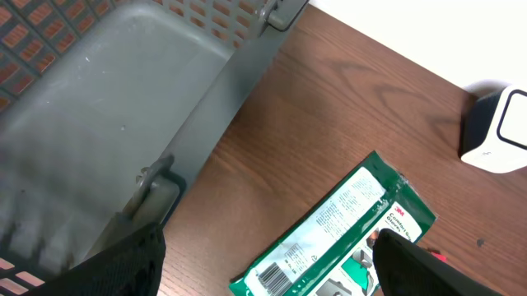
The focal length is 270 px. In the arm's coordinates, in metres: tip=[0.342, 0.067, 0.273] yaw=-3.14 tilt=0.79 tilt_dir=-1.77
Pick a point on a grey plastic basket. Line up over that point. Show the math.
Grey plastic basket: pixel (130, 74)
Where the gripper would land: (222, 236)
Gap right in the image ≈ -0.146 m
Gap up in the image ≈ 0.219 m
Image right, in the arm's axes = (cos(yaw), sin(yaw)) = (cos(-3.14), sin(-3.14)) = (-1.000, -0.002)
Image up, in the arm's axes = (-sin(yaw), cos(yaw)) = (0.002, -1.000)
Move = gap right × image right + gap up × image up = -0.146 × (-1.000, -0.002) + 0.219 × (0.002, -1.000) = (0.146, -0.219) m
Goal = tip + move = (0.342, 0.067) + (0.146, -0.219) = (0.488, -0.152) m
Distance to move = √(0.146² + (-0.219)²) = 0.263 m
Lined up to begin with (within 0.02 m)? 0.263 ≥ 0.02, so no
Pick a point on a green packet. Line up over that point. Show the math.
Green packet: pixel (317, 261)
Where the gripper would land: (222, 236)
Gap right in the image ≈ 0.126 m
Gap up in the image ≈ -0.031 m
Image right, in the arm's axes = (cos(yaw), sin(yaw)) = (cos(-3.14), sin(-3.14)) = (-1.000, -0.002)
Image up, in the arm's axes = (-sin(yaw), cos(yaw)) = (0.002, -1.000)
Move = gap right × image right + gap up × image up = 0.126 × (-1.000, -0.002) + (-0.031) × (0.002, -1.000) = (-0.126, 0.031) m
Goal = tip + move = (0.342, 0.067) + (-0.126, 0.031) = (0.216, 0.098) m
Distance to move = √((-0.126)² + 0.031²) = 0.130 m
Lined up to begin with (within 0.02 m)? 0.130 ≥ 0.02, so no
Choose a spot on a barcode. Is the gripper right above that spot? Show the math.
Barcode: pixel (273, 279)
Where the gripper would land: (222, 236)
Gap right in the image ≈ 0.068 m
Gap up in the image ≈ -0.052 m
Image right, in the arm's axes = (cos(yaw), sin(yaw)) = (cos(-3.14), sin(-3.14)) = (-1.000, -0.002)
Image up, in the arm's axes = (-sin(yaw), cos(yaw)) = (0.002, -1.000)
Move = gap right × image right + gap up × image up = 0.068 × (-1.000, -0.002) + (-0.052) × (0.002, -1.000) = (-0.068, 0.052) m
Goal = tip + move = (0.342, 0.067) + (-0.068, 0.052) = (0.274, 0.119) m
Distance to move = √((-0.068)² + 0.052²) = 0.086 m
Lined up (within 0.02 m)? 0.086 ≥ 0.02, so no
